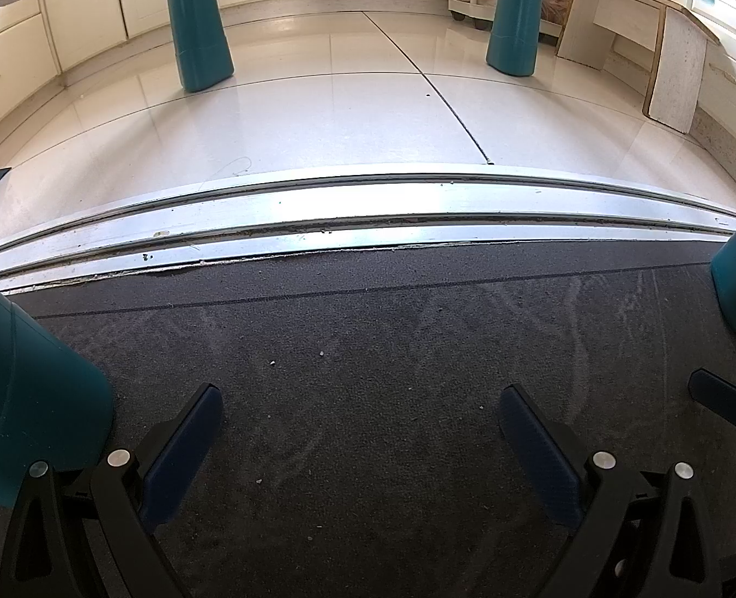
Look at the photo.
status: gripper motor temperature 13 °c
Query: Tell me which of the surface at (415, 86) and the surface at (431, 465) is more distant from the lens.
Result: surface at (415, 86)
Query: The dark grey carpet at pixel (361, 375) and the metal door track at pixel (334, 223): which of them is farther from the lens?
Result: metal door track
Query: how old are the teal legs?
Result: can't tell from a photo
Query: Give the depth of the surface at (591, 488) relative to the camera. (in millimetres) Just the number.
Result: 54
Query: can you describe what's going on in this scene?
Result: the camera is looking down at a floor where a dark grey surface meets glossy pale tiles, with a grooved metal strip between them. several teal legs stand around the view, and there are pale cabinet-like panels at the back. black gripper fingers with dark blue pads stick in from the bottom.
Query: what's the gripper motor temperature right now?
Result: the gripper motor is at 13 °c.
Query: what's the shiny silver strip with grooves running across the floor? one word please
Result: track
